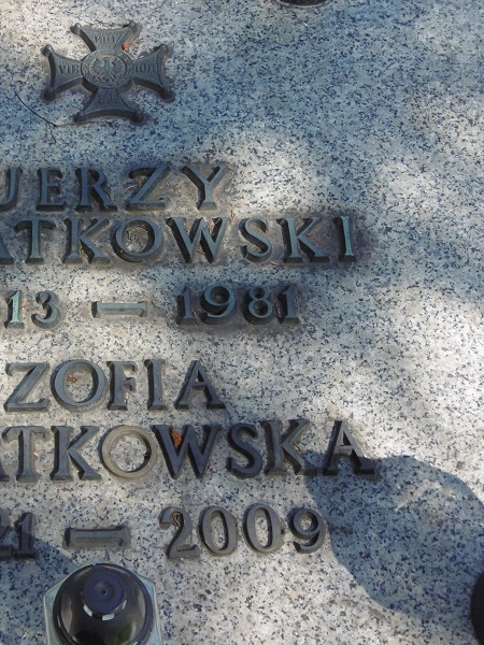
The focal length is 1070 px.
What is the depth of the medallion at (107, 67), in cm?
110.2
